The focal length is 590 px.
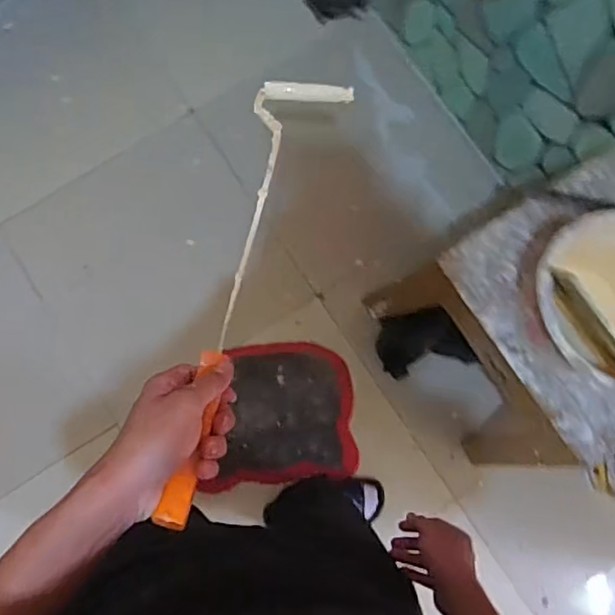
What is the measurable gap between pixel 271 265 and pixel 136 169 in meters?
0.44

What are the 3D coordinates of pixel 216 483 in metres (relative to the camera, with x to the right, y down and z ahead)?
(-0.229, 0.435, 1.464)

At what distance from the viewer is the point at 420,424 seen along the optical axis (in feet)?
5.12

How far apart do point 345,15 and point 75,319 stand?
1111 mm

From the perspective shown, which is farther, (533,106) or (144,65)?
(144,65)

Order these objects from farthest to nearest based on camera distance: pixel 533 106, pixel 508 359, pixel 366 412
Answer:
1. pixel 366 412
2. pixel 533 106
3. pixel 508 359

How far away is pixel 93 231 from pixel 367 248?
72.6cm

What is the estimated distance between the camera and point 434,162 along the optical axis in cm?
175.4

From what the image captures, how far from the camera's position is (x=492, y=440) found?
1509 mm

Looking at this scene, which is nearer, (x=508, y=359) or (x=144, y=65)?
(x=508, y=359)

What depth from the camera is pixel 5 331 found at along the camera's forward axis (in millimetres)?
1476

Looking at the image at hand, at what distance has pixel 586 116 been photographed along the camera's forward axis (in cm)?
129.5

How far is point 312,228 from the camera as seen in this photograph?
1556 millimetres

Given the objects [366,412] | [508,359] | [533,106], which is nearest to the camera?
[508,359]

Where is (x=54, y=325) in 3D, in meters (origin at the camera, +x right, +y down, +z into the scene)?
(-0.667, 0.047, 1.503)

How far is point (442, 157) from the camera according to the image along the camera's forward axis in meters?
1.73

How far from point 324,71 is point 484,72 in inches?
17.87

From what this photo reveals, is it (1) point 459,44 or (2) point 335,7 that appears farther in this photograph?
(2) point 335,7

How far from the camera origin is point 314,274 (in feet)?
5.10

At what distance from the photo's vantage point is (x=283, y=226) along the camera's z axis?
154.4cm

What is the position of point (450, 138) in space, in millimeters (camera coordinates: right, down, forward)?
(386, -465, 1691)

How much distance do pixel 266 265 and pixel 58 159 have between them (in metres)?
0.63

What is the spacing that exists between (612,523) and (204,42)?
169.4 cm
